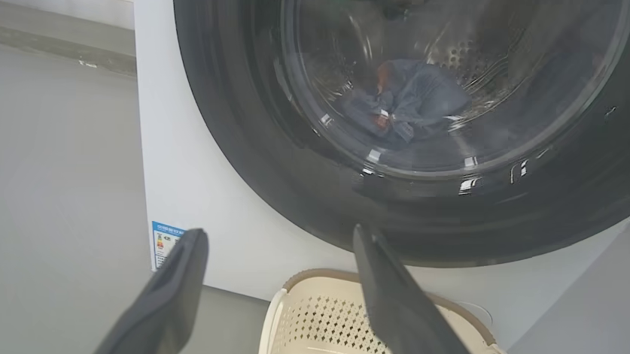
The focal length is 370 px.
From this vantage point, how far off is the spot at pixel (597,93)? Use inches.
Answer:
14.1 inches
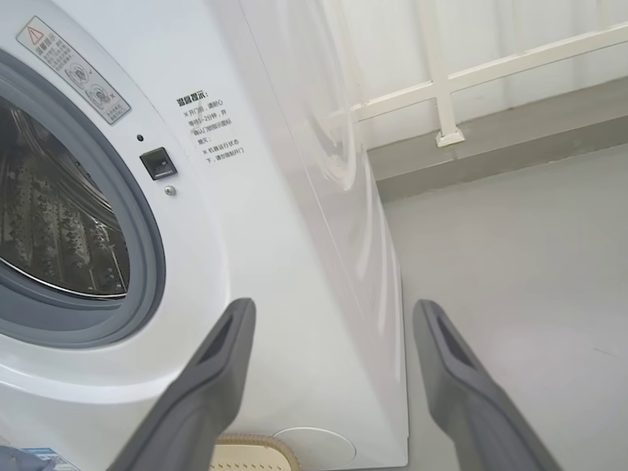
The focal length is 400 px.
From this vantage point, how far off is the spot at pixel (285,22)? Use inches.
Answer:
15.2 inches
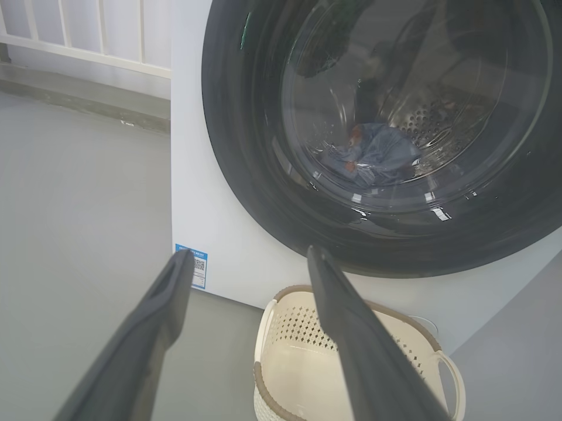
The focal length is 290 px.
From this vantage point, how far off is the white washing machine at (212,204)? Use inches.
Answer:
19.2 inches
